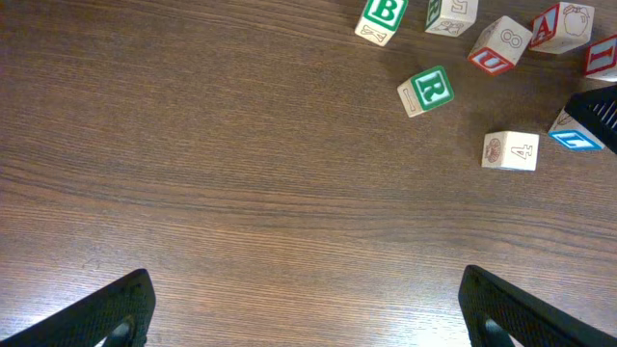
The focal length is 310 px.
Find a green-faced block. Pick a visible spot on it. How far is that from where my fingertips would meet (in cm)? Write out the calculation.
Where the fingertips would meet: at (305, 285), depth ≈ 9.5 cm
Green-faced block: at (429, 82), depth ≈ 25.2 cm
Forward = object depth − fingertip depth = 25.2 − 9.5 = 15.7 cm
Right of the fingertips ≈ 9.8 cm
Down from the fingertips ≈ -10.8 cm
Total distance = √(forward² + right² + down²) = √(15.7² + 9.8² + (-10.8)²) = 21.4 cm
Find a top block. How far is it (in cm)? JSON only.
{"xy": [562, 25], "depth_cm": 25.8}
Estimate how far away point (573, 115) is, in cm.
25.0
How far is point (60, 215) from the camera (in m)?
0.265
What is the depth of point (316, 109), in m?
0.277
